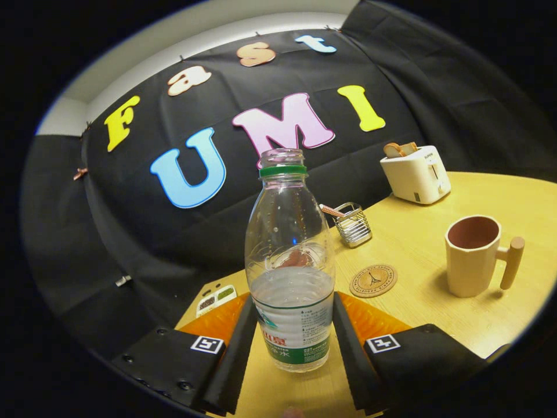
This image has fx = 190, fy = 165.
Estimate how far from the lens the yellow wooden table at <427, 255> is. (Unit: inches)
10.4
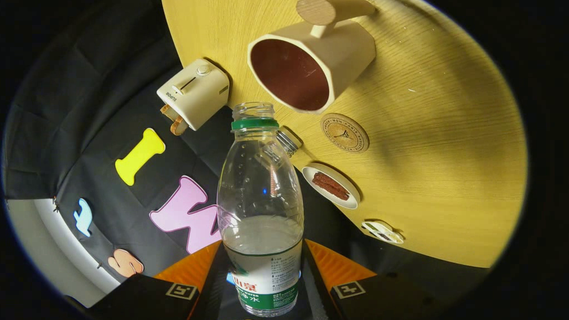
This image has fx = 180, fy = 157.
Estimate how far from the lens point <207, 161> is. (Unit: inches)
25.1
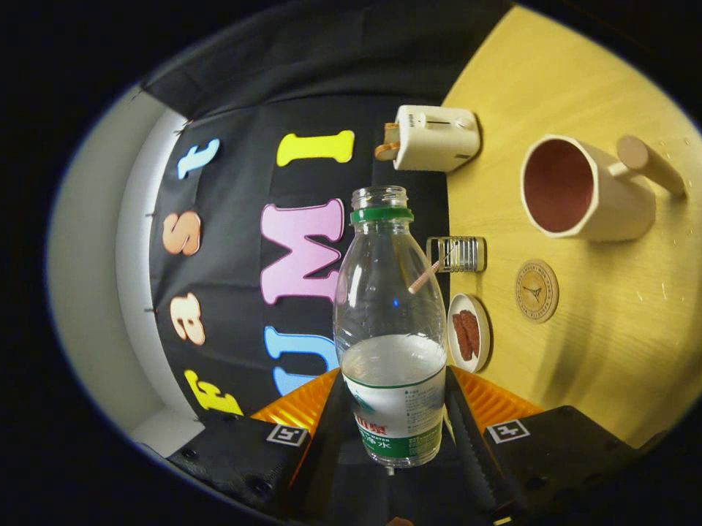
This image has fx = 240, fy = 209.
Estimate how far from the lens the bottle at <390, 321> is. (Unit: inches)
3.9
